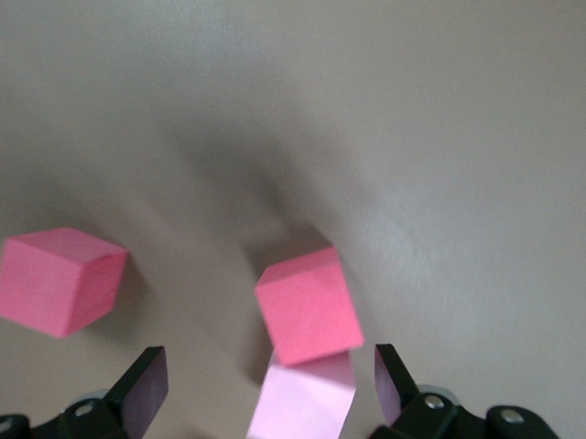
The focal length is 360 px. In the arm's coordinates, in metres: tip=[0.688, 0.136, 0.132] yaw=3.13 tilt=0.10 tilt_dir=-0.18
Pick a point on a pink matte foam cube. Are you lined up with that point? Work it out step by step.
Pink matte foam cube: pixel (59, 273)
Going straight down, the gripper lands at: (289, 297)
Gap right in the image ≈ -0.167 m
Gap up in the image ≈ 0.014 m
Image right, in the arm's axes = (cos(yaw), sin(yaw)) = (cos(3.13), sin(3.13)) = (-1.000, 0.012)
Image up, in the arm's axes = (-sin(yaw), cos(yaw)) = (-0.012, -1.000)
Move = gap right * image right + gap up * image up = -0.167 * (-1.000, 0.012) + 0.014 * (-0.012, -1.000) = (0.167, -0.016) m
New position = tip + move = (0.688, 0.136) + (0.167, -0.016) = (0.855, 0.120) m
Length of the move = sqrt(0.167^2 + (-0.016)^2) = 0.168 m
Lined up (within 0.02 m)? 0.168 >= 0.02, so no
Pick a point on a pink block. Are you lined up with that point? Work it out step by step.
Pink block: pixel (304, 297)
Going straight down, the gripper lands at: (289, 297)
Gap right in the image ≈ 0.010 m
Gap up in the image ≈ 0.000 m
Image right, in the arm's axes = (cos(yaw), sin(yaw)) = (cos(3.13), sin(3.13)) = (-1.000, 0.012)
Image up, in the arm's axes = (-sin(yaw), cos(yaw)) = (-0.012, -1.000)
Move = gap right * image right + gap up * image up = 0.010 * (-1.000, 0.012) + 0.000 * (-0.012, -1.000) = (-0.010, 0.000) m
New position = tip + move = (0.688, 0.136) + (-0.010, 0.000) = (0.678, 0.136) m
Length of the move = sqrt((-0.010)^2 + 0.000^2) = 0.010 m
Lined up (within 0.02 m)? 0.010 < 0.02, so yes
